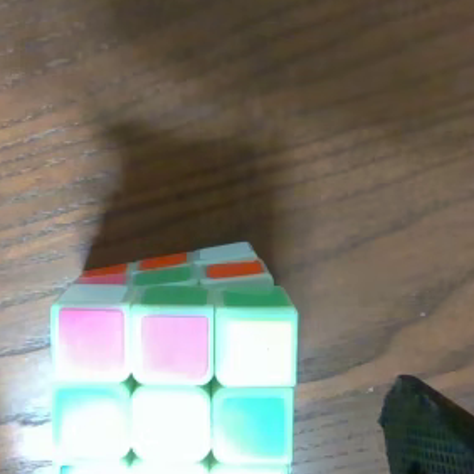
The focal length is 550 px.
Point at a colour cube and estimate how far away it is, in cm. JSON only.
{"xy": [173, 323], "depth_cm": 12.2}
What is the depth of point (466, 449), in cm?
6.8
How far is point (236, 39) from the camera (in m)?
0.167
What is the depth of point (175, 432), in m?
0.125
